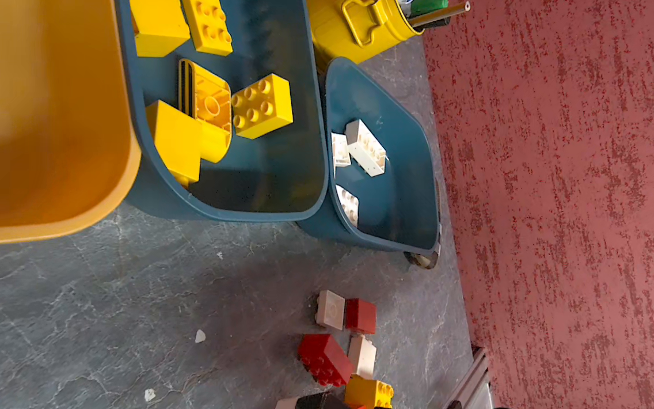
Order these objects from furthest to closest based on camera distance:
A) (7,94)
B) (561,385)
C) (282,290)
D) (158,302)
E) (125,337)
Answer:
1. (561,385)
2. (282,290)
3. (158,302)
4. (125,337)
5. (7,94)

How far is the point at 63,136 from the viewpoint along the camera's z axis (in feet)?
0.723

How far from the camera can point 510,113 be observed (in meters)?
0.771

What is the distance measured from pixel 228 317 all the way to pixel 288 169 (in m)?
0.126

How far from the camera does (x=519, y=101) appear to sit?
76.3cm

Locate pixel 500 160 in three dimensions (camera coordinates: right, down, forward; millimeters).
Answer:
(348, -79, 783)

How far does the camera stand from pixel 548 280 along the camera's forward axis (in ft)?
2.416

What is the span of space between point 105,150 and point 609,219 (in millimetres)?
782

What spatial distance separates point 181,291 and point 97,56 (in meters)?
0.142

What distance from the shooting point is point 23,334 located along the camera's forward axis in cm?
19.6

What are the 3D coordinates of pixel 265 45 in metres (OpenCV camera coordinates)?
(-0.053, -0.128, 0.363)

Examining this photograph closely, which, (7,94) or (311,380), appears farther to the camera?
(311,380)

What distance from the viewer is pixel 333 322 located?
0.380 meters

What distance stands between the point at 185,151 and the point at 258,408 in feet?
0.634

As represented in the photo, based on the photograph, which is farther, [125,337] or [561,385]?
[561,385]

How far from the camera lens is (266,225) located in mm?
351

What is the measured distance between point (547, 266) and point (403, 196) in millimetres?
392

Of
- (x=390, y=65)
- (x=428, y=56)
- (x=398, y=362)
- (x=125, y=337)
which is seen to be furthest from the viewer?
(x=428, y=56)

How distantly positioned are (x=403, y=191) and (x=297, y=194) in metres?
0.261

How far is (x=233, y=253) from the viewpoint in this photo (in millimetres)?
315

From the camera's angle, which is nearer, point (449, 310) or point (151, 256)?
point (151, 256)

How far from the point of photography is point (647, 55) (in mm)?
651

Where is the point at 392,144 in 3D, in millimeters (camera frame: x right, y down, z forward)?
(90, -74, 539)
